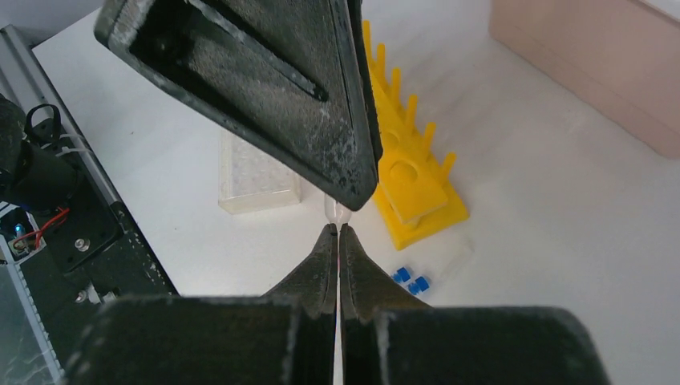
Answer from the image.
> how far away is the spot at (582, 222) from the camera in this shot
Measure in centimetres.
32.6 cm
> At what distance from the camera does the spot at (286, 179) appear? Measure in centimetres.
37.1 cm
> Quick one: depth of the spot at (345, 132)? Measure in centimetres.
10.3 cm
